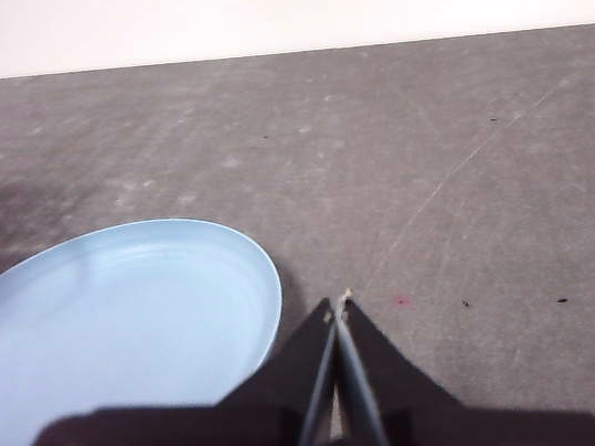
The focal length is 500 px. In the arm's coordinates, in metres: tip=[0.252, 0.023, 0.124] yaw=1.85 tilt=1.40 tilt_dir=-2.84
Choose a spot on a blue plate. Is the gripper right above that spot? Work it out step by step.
Blue plate: pixel (152, 312)
Where the gripper would land: below the picture
Offset right in the picture ≈ -0.123 m
Offset up in the picture ≈ 0.131 m
Picture right, in the arm's axes = (cos(yaw), sin(yaw)) = (cos(1.85), sin(1.85)) = (-0.276, 0.961)
Picture up, in the arm's axes = (-sin(yaw), cos(yaw)) = (-0.961, -0.276)
Move = offset right × picture right + offset up × picture up = -0.123 × (-0.276, 0.961) + 0.131 × (-0.961, -0.276) = (-0.092, -0.154) m
Goal = tip + move = (0.252, 0.023) + (-0.092, -0.154) = (0.160, -0.131) m
Length of the move = √((-0.092)² + (-0.154)²) = 0.179 m
Lined up (within 0.02 m)? 0.179 ≥ 0.02, so no
